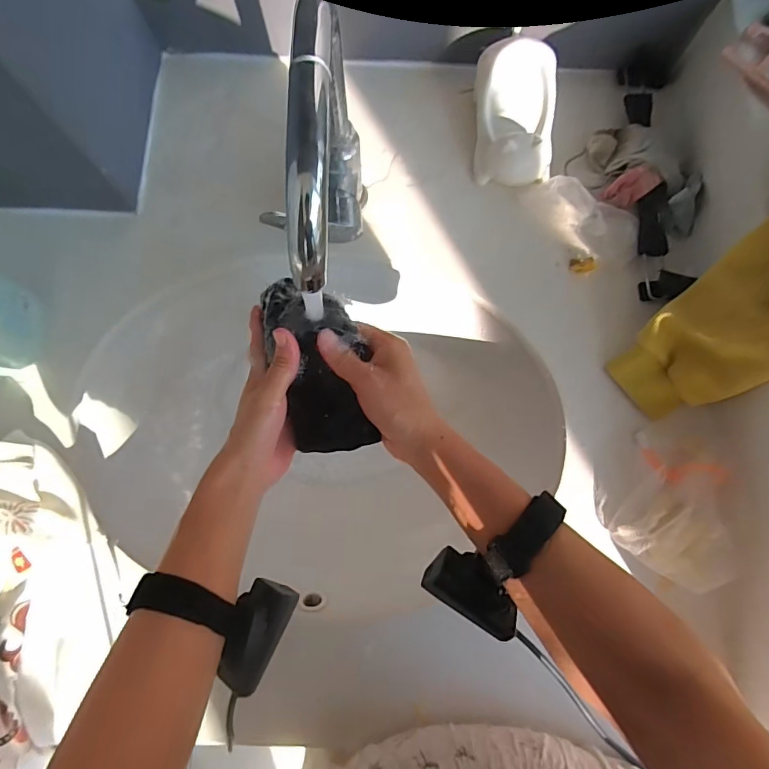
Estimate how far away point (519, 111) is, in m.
0.458
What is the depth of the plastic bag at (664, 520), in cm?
42.0
